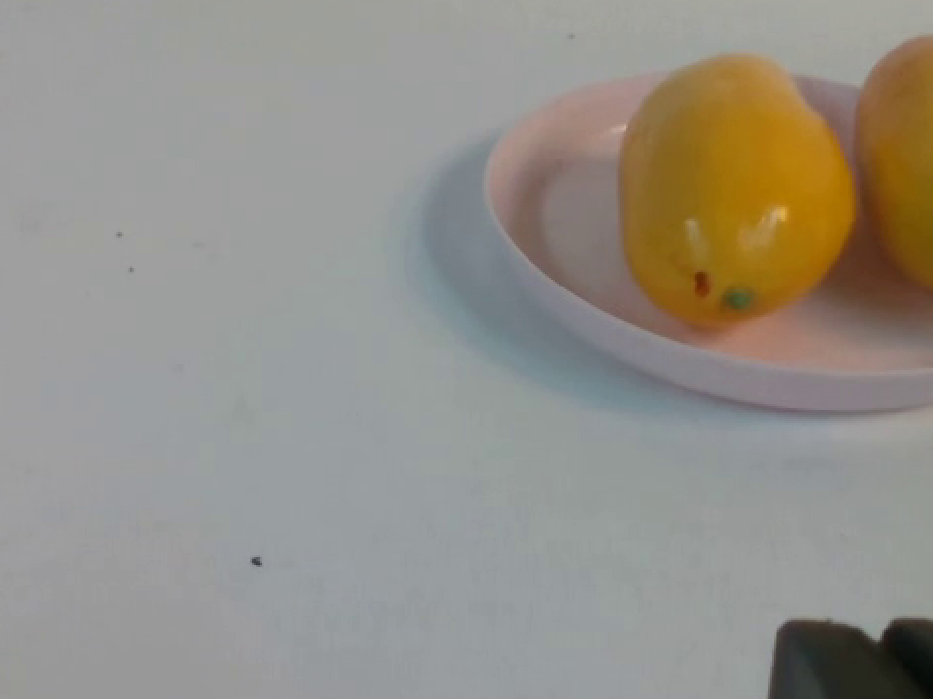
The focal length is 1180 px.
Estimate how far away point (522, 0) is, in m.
0.544
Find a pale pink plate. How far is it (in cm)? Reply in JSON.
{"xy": [872, 343], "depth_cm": 34.8}
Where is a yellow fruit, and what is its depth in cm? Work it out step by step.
Pixel: (737, 178)
Endpoints: (623, 224), (842, 151)
Span in the image = √((842 - 623)² + (224 - 151)²) = 231 px
Physical span ≈ 6.3 cm
Distance = focal length × physical span / span in the image = 1180 × 6.3 / 231 = 32.2 cm
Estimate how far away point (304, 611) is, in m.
0.272
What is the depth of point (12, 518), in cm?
29.2
